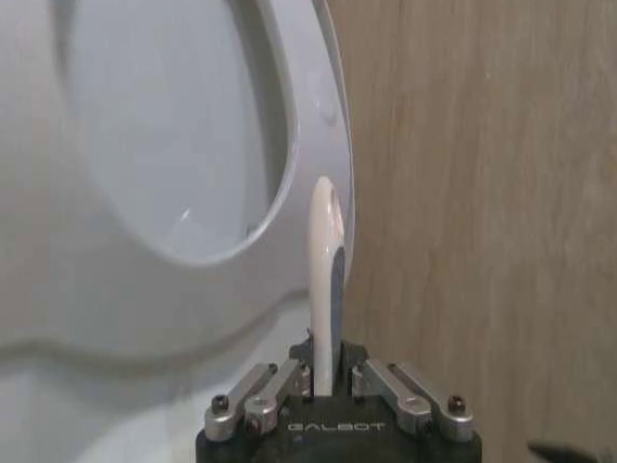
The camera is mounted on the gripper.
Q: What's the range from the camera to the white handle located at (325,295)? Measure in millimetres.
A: The camera is 169mm from the white handle located at (325,295).
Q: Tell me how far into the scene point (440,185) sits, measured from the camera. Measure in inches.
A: Roughly 23.8in from the viewpoint.
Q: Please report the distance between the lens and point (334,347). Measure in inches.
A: Its depth is about 6.7in.
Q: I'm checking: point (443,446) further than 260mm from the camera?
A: Nope.
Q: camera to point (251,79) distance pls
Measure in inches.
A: Somewhere near 16.0in.
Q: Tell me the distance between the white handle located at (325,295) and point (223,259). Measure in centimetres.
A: About 16.2cm apart.
